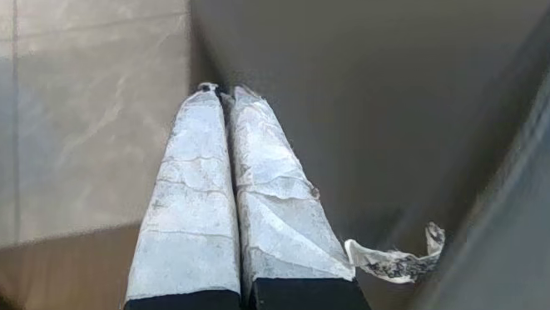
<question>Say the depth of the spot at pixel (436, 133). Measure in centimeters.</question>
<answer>approximately 38.9cm</answer>
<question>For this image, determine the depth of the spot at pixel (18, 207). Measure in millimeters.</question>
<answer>approximately 967mm</answer>
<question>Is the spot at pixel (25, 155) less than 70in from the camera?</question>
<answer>yes</answer>
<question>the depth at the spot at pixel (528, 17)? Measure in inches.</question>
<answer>approximately 19.5in</answer>
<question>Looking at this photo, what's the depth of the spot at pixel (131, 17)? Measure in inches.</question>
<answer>approximately 54.3in</answer>
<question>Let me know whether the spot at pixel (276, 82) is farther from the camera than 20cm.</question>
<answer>yes</answer>
